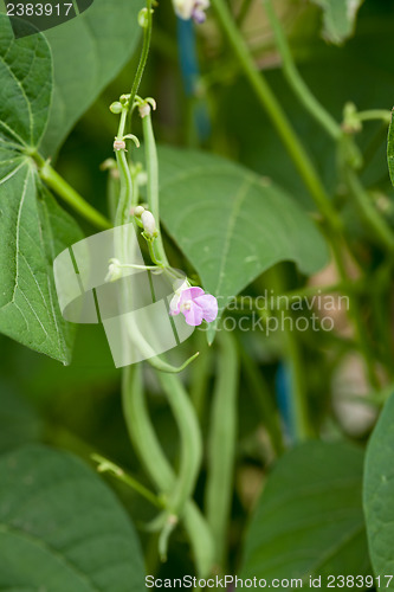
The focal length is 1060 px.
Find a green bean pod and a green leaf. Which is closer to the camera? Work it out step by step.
Green bean pod: at (221, 443), depth ≈ 51.4 cm
Green leaf: at (232, 222), depth ≈ 45.7 cm
Comparison: 45.7 < 51.4
Closer: green leaf
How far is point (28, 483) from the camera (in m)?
0.512
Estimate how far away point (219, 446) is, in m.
0.516
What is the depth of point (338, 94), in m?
0.579
